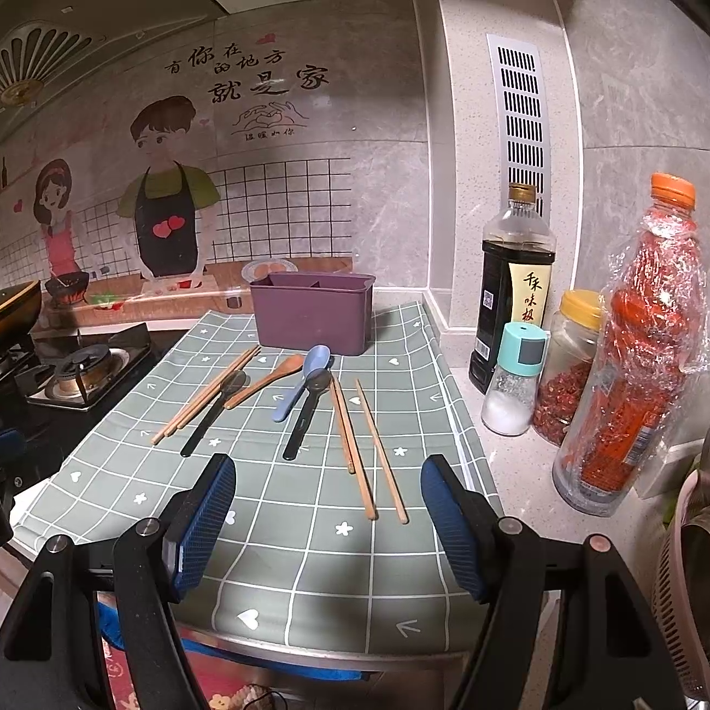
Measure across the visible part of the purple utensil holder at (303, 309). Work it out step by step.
Actual size ≈ 18.7 cm
Opposite edges: (254, 308), (371, 316)
Size in pixels = √((371 − 254)² + (316 − 308)²) = 117 px
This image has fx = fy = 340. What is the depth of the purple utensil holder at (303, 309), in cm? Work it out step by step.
Distance = focal length × actual size ÷ size in pixels = 340 × 18.7 ÷ 117 = 54.3 cm
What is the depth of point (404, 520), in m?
0.25
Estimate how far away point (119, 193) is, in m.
0.58
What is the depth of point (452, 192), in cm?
38.5
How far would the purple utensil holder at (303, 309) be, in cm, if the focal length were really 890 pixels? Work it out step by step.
Distance = focal length × actual size ÷ size in pixels = 890 × 18.7 ÷ 117 = 142.2 cm
